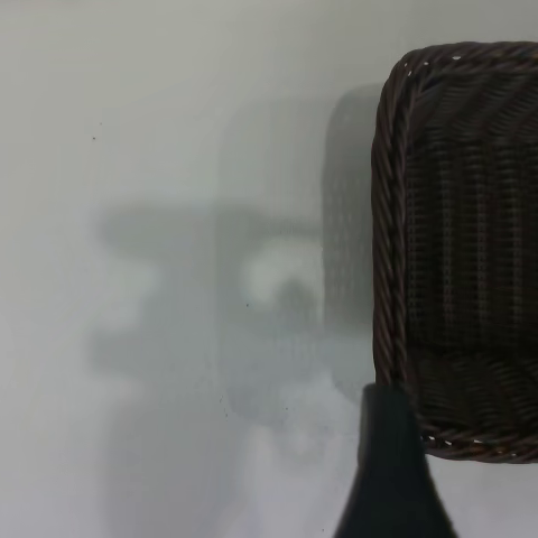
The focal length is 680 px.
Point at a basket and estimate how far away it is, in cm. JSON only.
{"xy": [499, 140], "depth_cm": 42.0}
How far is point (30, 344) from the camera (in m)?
0.41
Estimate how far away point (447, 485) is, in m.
0.43
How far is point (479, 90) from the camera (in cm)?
35.3
